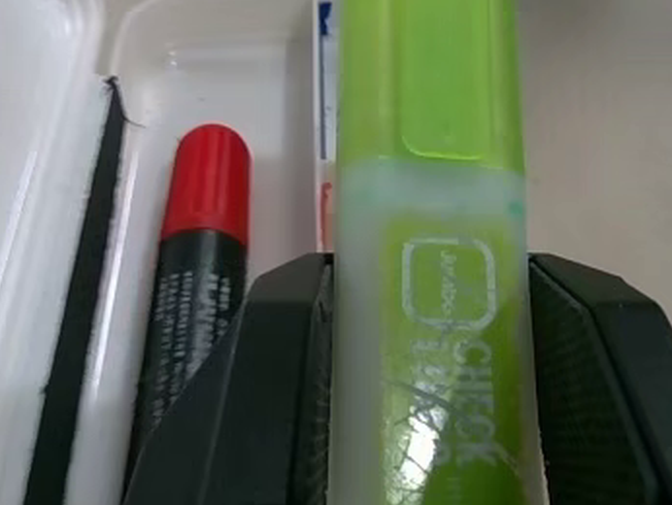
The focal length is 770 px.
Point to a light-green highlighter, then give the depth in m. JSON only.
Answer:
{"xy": [432, 307], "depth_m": 0.087}

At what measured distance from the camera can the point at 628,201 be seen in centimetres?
18.0

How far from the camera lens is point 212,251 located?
0.16 m

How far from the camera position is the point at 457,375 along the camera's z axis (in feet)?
0.28

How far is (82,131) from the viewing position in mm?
189

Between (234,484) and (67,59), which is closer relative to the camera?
(234,484)

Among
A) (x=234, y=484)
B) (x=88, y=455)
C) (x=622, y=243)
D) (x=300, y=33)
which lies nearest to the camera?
(x=234, y=484)

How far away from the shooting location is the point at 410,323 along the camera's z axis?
0.283ft

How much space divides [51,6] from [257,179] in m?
0.07

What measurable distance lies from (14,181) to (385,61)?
0.10 metres

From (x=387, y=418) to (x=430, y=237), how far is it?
0.072ft

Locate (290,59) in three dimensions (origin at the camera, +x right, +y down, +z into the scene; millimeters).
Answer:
(-12, -52, 204)

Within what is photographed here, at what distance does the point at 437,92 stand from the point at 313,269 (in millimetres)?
28

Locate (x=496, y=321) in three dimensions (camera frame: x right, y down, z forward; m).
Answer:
(0.018, 0.008, 0.087)

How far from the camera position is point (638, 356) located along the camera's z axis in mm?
69

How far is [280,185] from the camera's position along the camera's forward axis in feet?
0.60

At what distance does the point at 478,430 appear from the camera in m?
0.08

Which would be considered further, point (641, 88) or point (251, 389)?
point (641, 88)
